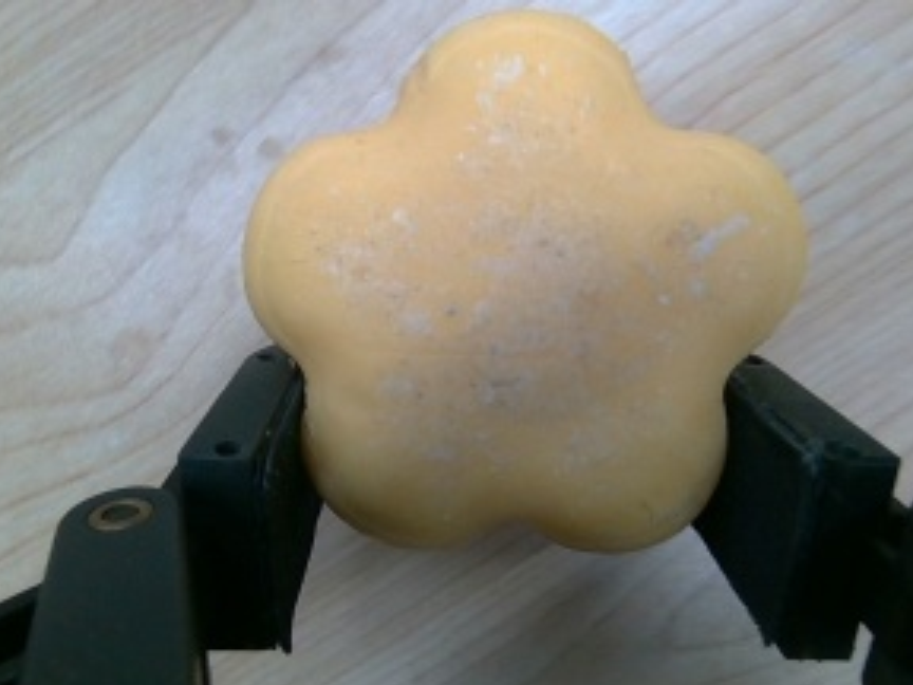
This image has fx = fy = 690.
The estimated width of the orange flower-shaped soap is 54 mm.
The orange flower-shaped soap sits 63 mm from the camera.
